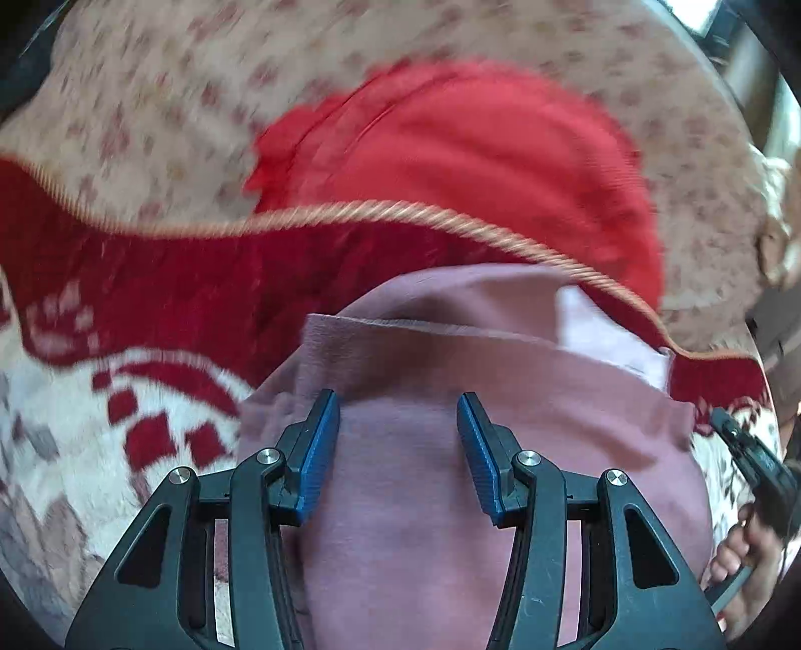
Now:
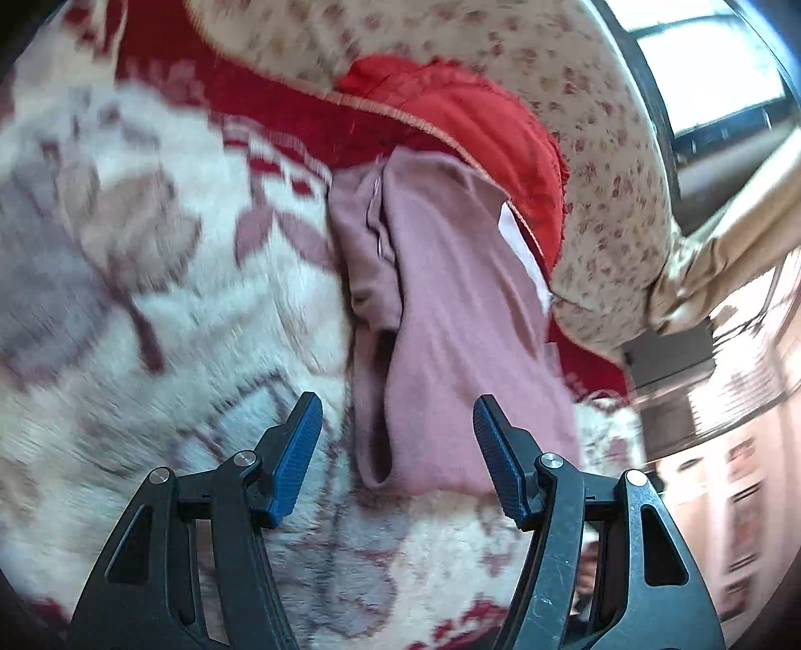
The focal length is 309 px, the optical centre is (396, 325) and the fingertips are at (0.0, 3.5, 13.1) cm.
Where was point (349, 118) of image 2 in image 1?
[252, 257]
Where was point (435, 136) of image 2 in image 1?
[393, 219]
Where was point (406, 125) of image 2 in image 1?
[335, 227]
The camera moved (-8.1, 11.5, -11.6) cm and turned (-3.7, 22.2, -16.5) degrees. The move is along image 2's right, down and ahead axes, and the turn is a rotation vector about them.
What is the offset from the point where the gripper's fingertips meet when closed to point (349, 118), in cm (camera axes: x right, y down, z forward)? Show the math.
Match in image 1: (252, 257)
Lens distortion: large, but it has little effect on this depth
Without the rotation = (252, 257) rotated by (3.7, -22.2, 16.5) degrees = (101, 138)
Shift in x = 101 - 349 = -248 px
Pixels from centre = 101 - 396 = -295 px
Depth = (focal length * move right - pixels from centre * move ahead) / shift = (309 * (-8.1) - (-295) * (-11.6)) / (-248) = (-2502.9 - 3422) / (-248) = -5924.9 / (-248) = 23.9 cm
Right of the camera ~ -4.3 cm
Down from the camera ~ -19.4 cm
Offset = (right, down, depth) - fingertips = (-4.3, -19.4, 23.9) - (0.0, 3.5, 13.1) = (-4.3, -22.9, 10.8) cm
Would closing now pinch that exact spot? no
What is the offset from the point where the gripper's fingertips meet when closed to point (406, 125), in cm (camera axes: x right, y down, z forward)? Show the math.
Match in image 1: (335, 227)
Lens distortion: large, but it has little effect on this depth
Without the rotation = (335, 227) rotated by (3.7, -22.2, 16.5) degrees = (233, 153)
Shift in x = 233 - 406 = -173 px
Pixels from centre = 233 - 396 = -163 px
Depth = (focal length * move right - pixels from centre * move ahead) / shift = (309 * (-8.1) - (-163) * (-11.6)) / (-173) = (-2502.9 - 1890.8) / (-173) = -4393.7 / (-173) = 25.4 cm
Right of the camera ~ 1.0 cm
Down from the camera ~ -19.4 cm
Offset = (right, down, depth) - fingertips = (1.0, -19.4, 25.4) - (0.0, 3.5, 13.1) = (1.0, -22.9, 12.3) cm
Would closing now pinch that exact spot? no
